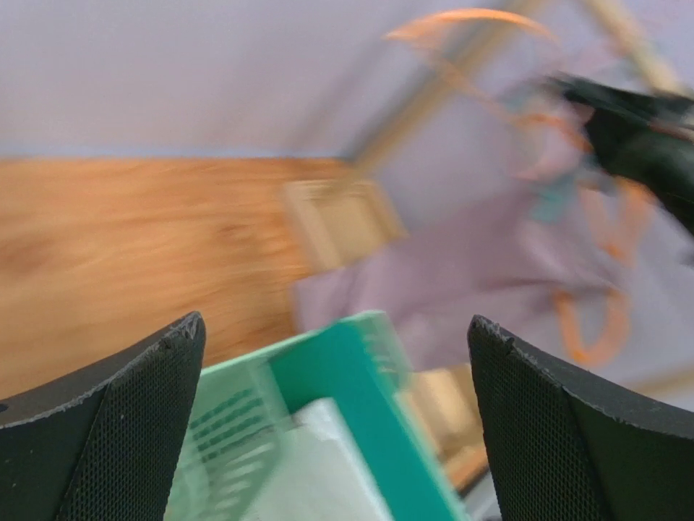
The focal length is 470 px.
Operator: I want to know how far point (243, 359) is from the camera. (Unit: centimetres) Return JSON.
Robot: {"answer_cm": 36.9}
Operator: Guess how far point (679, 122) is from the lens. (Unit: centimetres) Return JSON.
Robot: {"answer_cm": 40.7}
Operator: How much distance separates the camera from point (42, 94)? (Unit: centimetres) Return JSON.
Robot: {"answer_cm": 56.9}
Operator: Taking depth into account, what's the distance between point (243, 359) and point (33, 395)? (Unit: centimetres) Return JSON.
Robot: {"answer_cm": 29.1}
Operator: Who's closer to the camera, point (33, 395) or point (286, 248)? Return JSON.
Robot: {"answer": "point (33, 395)"}
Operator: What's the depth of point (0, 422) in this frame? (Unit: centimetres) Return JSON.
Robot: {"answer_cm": 6.4}
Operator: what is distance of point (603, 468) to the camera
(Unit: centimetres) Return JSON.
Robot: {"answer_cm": 7.4}
